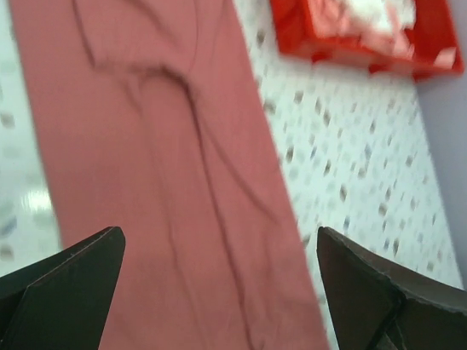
Does steering the gripper right carry it toward the t-shirt at pixel (156, 186)?
Nope.

Relative to the t-shirt at pixel (156, 186), which way is the tray at pixel (300, 31) in the photo: right or left?
Right.

Which way in the image, up or down, should the robot move the tray at pixel (300, 31) to put it at the t-shirt at pixel (156, 186)?
Down.

Does a 20cm forward stroke of the gripper leave the fingertips short of the t-shirt at pixel (156, 186)?
Nope.

